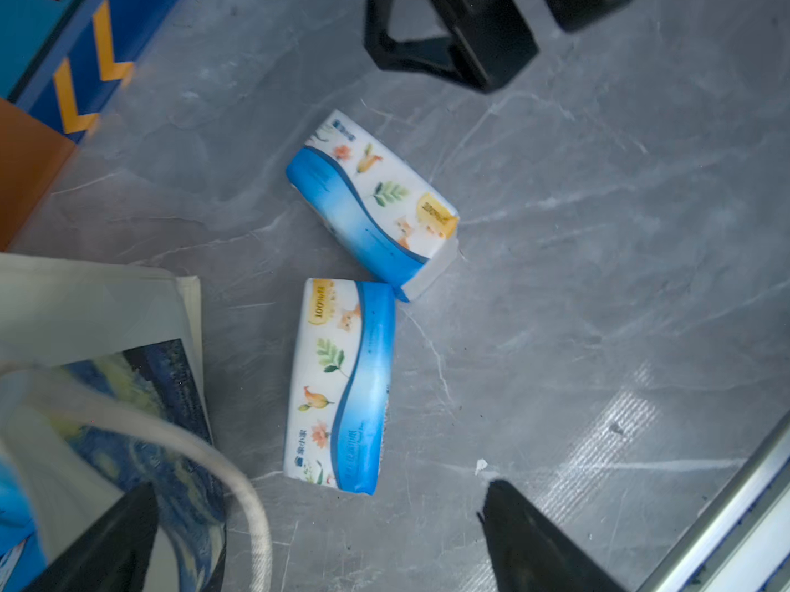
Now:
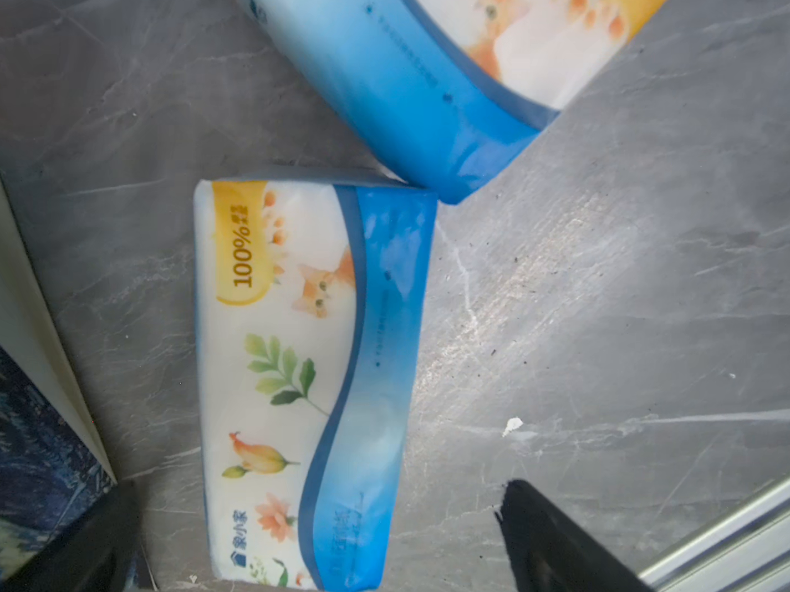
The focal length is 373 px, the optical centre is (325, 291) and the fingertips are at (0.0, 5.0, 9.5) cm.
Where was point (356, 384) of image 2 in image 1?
[360, 361]
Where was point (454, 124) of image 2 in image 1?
[395, 262]
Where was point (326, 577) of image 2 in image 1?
[343, 479]
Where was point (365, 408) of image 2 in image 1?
[365, 373]
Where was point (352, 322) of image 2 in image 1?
[360, 332]
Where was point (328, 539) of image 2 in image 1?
[345, 449]
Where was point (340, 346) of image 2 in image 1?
[355, 344]
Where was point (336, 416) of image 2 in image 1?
[352, 378]
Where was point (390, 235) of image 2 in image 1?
[374, 297]
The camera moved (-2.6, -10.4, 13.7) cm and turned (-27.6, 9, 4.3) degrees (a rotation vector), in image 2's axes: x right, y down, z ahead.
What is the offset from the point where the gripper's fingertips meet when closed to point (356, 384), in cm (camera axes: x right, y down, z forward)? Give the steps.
Match in image 1: (360, 361)
Lens distortion: small
Without the rotation = (360, 361) rotated by (27.6, -9, -4.3) degrees = (299, 176)
Parallax in y = 176 − 384 = -208 px
Pixels from centre = 176 − 291 = -115 px
Depth = (focal length × move down − pixels from centre × move ahead) / parallax = (373 × (-10.4) − (-115) × 13.7) / (-208) = (-3879.2 − (-1575.5)) / (-208) = -2303.7 / (-208) = 11.1 cm
Right of the camera ≈ 0.9 cm
Down from the camera ≈ 2.6 cm
From the fingertips = (right, down, depth) − fingertips = (0.9, 2.6, 11.1) − (0.0, 5.0, 9.5) = (0.9, -2.4, 1.6) cm
Between the fingers? no
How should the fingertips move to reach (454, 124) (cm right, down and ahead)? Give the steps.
Match in image 1: (395, 262)
Lens distortion: small
Without the rotation = (395, 262) rotated by (27.6, -9, -4.3) degrees = (331, 56)
Parallax in x = 331 − 454 = -123 px
Pixels from centre = 331 − 325 = 6 px
Depth = (focal length × move right − pixels from centre × move ahead) / parallax = (373 × (-2.6) − 6 × 13.7) / (-123) = (-969.8 − 82.2) / (-123) = -1052 / (-123) = 8.6 cm
Right of the camera ≈ 3.0 cm
Down from the camera ≈ -3.6 cm
From the fingertips = (right, down, depth) − fingertips = (3.0, -3.6, 8.6) − (0.0, 5.0, 9.5) = (3.0, -8.6, -0.9) cm
Between the fingers? no
